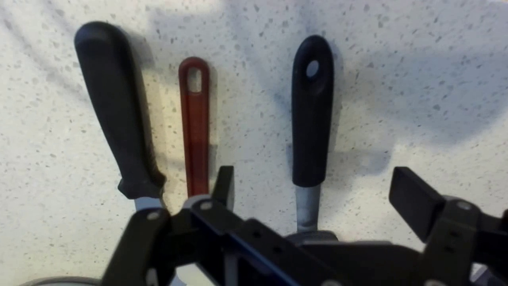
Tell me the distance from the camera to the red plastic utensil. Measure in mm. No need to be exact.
197 mm

